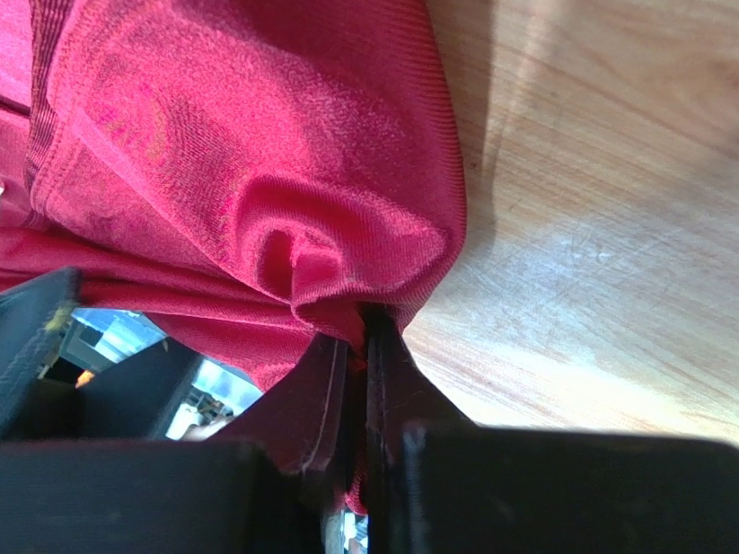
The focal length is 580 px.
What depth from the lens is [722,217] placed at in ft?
0.242

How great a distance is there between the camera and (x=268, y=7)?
0.245ft

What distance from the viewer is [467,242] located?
11.2 cm

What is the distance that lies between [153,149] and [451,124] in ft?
0.225

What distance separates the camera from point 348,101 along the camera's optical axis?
0.084 meters

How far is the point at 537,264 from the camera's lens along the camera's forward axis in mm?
106

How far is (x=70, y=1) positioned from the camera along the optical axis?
9.6 cm

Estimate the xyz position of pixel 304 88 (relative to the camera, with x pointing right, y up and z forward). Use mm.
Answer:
(-10, 28, 84)

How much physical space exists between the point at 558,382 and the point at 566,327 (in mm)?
37

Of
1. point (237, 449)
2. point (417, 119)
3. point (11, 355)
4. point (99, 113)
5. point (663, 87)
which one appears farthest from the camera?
point (11, 355)

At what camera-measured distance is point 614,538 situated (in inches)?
1.22

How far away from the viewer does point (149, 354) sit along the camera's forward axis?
0.731 ft

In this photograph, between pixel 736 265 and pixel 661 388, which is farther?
pixel 661 388

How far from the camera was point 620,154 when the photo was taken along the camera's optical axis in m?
0.073

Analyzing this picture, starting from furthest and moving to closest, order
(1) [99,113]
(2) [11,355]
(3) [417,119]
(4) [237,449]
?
(2) [11,355]
(1) [99,113]
(3) [417,119]
(4) [237,449]

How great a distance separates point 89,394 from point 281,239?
0.493 ft

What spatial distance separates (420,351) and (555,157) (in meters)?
0.119

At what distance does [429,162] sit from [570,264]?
0.104ft

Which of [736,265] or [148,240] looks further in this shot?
[148,240]

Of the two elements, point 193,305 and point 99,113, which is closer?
point 99,113

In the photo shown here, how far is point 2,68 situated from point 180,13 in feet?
0.270

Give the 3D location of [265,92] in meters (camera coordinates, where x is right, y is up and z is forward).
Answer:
(-0.016, 0.029, 0.090)

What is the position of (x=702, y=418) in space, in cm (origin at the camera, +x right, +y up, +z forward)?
(7.4, -3.2, 13.1)
